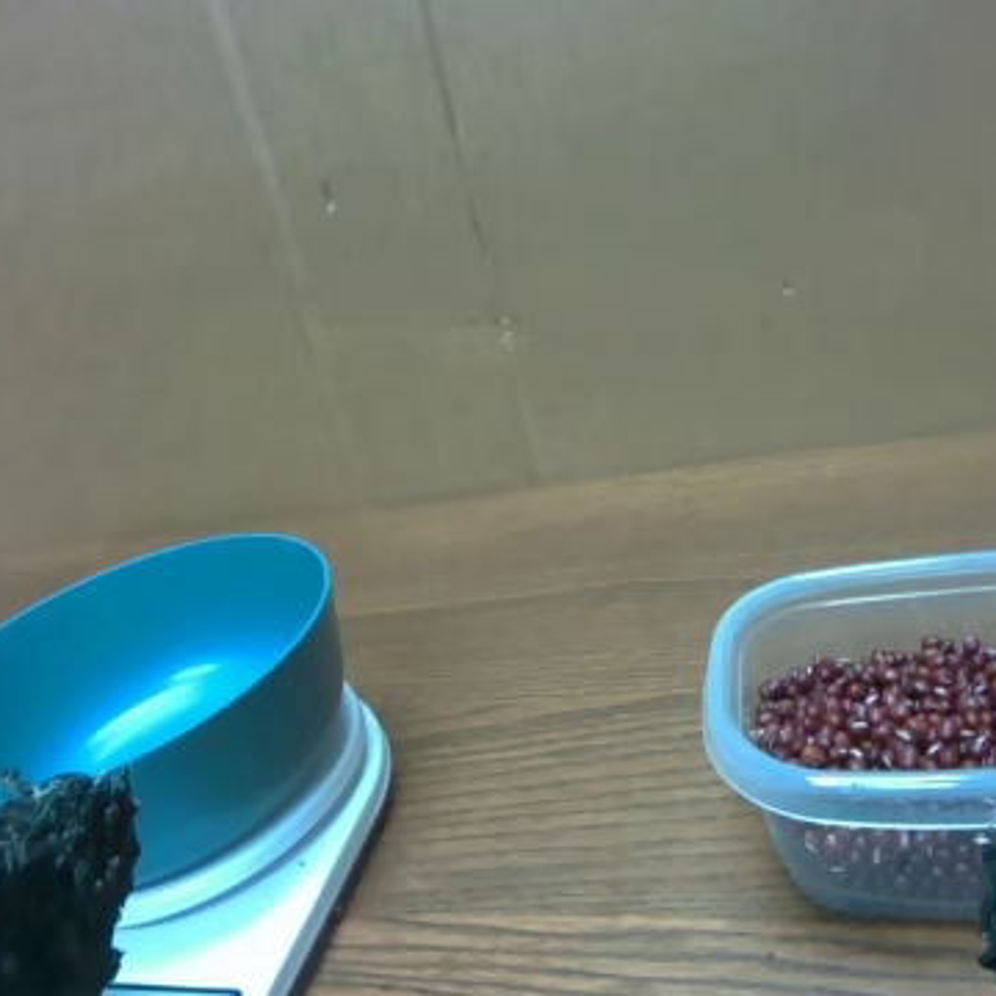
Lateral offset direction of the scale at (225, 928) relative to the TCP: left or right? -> left
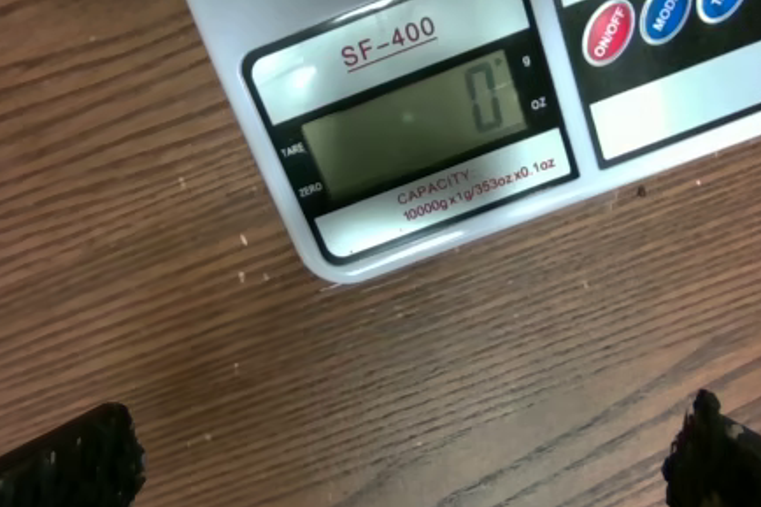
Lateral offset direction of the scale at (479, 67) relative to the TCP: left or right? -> right
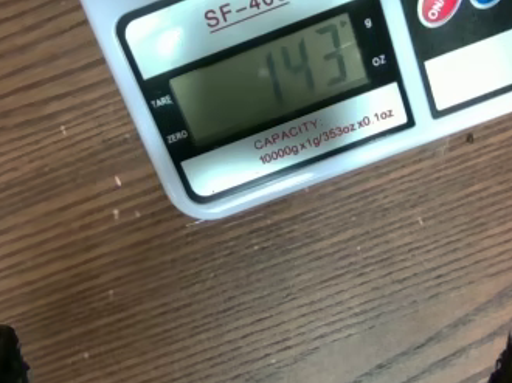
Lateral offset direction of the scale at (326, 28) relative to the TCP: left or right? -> right
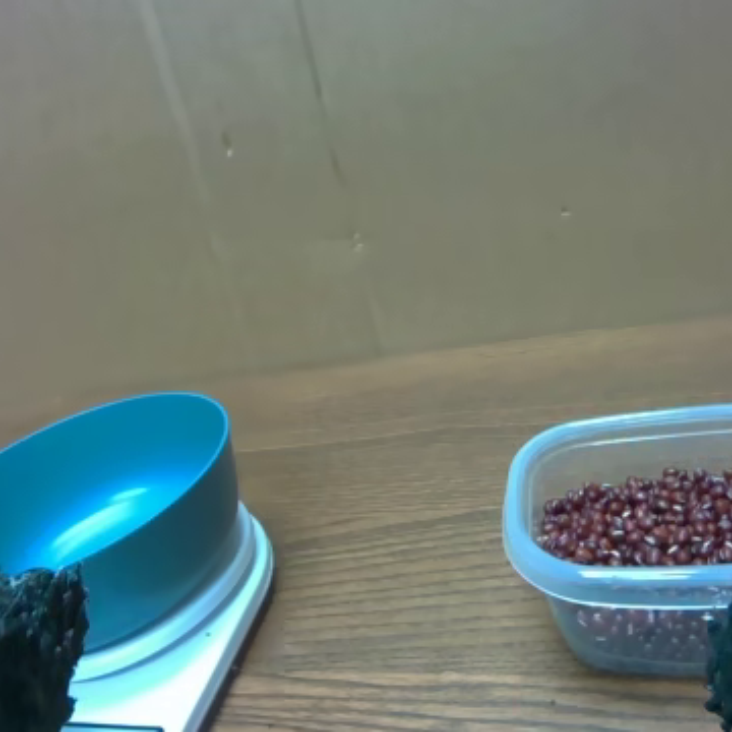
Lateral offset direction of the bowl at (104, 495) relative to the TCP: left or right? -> left
